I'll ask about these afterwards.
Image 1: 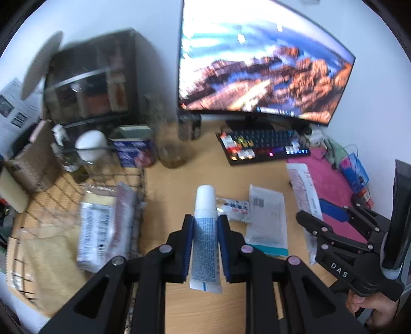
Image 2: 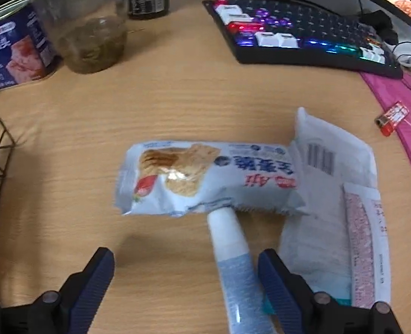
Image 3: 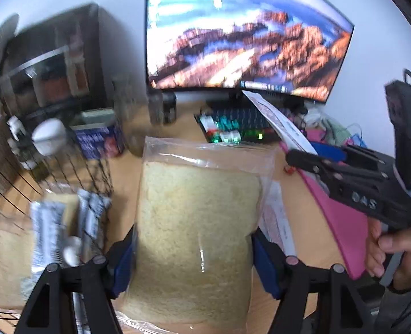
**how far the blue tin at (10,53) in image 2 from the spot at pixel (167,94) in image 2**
The estimated distance from the spot at pixel (167,94) in image 2 to the blue tin at (10,53) in image 2 is 16.1cm.

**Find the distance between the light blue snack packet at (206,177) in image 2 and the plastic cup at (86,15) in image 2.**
A string stretched from the light blue snack packet at (206,177) in image 2 to the plastic cup at (86,15) in image 2 would measure 15.6cm.

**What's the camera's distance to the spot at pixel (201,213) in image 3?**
The depth of the spot at pixel (201,213) in image 3 is 9.7cm.

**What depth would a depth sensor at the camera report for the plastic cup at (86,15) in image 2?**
The distance from the camera to the plastic cup at (86,15) in image 2 comes out to 13.5cm.

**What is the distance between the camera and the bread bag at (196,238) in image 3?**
The distance from the camera to the bread bag at (196,238) in image 3 comes out to 9.3cm.

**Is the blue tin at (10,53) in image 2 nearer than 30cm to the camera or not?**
yes

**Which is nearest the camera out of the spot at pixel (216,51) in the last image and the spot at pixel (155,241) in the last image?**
Of the spot at pixel (216,51) in the last image and the spot at pixel (155,241) in the last image, the camera is closer to the spot at pixel (155,241) in the last image.

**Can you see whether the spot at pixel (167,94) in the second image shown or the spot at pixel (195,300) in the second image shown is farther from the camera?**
Of the spot at pixel (167,94) in the second image shown and the spot at pixel (195,300) in the second image shown, the one with the larger depth is the spot at pixel (167,94) in the second image shown.

